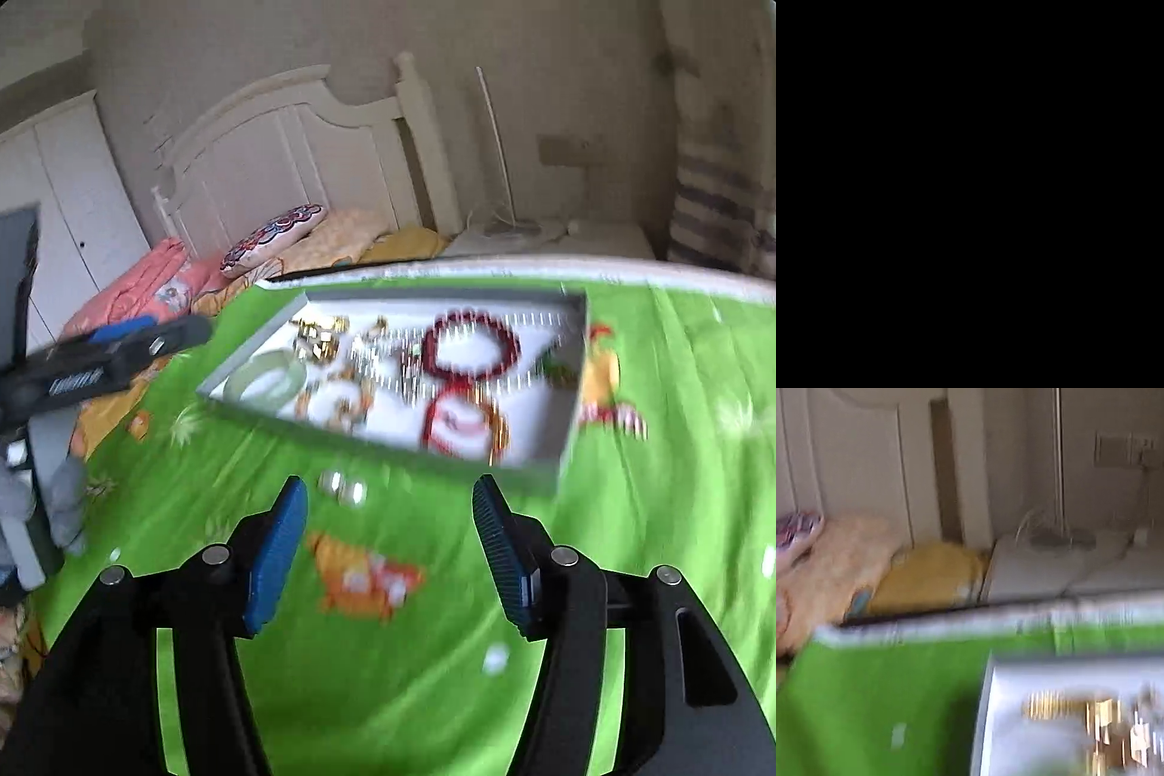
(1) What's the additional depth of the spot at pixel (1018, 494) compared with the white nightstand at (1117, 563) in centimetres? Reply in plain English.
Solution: Compared with the white nightstand at (1117, 563), the spot at pixel (1018, 494) is farther from the lens by 20.1 centimetres.
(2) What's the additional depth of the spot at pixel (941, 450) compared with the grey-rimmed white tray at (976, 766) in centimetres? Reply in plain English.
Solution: Compared with the grey-rimmed white tray at (976, 766), the spot at pixel (941, 450) is farther from the lens by 78.1 centimetres.
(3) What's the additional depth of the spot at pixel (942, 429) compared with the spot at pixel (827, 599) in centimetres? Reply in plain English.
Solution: Compared with the spot at pixel (827, 599), the spot at pixel (942, 429) is farther from the lens by 21.1 centimetres.
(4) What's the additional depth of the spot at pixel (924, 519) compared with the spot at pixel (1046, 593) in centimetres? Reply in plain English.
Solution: Compared with the spot at pixel (1046, 593), the spot at pixel (924, 519) is farther from the lens by 31.6 centimetres.
